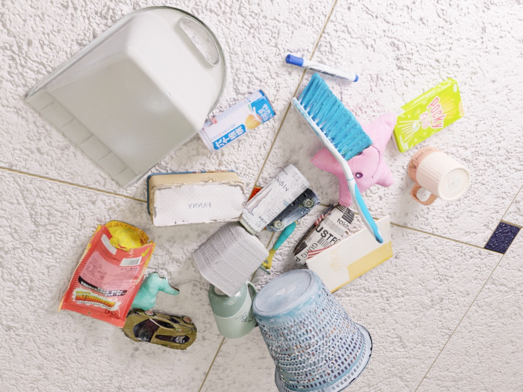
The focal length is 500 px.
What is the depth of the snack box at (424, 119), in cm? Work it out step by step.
Edge pixels: (393, 135), (460, 94)
Actual span across the view ≈ 15.9 cm
Span in the image = √((460 − 393)² + (135 − 94)²) = 79 px
Depth = focal length × actual span ÷ span in the image = 500 × 15.9 ÷ 79 = 100.6 cm
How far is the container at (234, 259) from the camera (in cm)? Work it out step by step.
Edge pixels: (208, 282), (255, 235)
Actual span across the view ≈ 12.8 cm
Span in the image = √((255 − 208)² + (282 − 235)²) = 66 px
Depth = focal length × actual span ÷ span in the image = 500 × 12.8 ÷ 66 = 97.0 cm
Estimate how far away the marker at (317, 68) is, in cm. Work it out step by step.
Edge pixels: (285, 57), (358, 78)
Actual span across the view ≈ 13.5 cm
Span in the image = √((358 − 285)² + (78 − 57)²) = 76 px
Depth = focal length × actual span ÷ span in the image = 500 × 13.5 ÷ 76 = 88.8 cm
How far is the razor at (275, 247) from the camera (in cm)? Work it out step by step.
Edge pixels: (295, 221), (266, 272)
Actual span across the view ≈ 12.2 cm
Span in the image = √((295 − 266)² + (272 − 221)²) = 59 px
Depth = focal length × actual span ÷ span in the image = 500 × 12.2 ÷ 59 = 103.4 cm
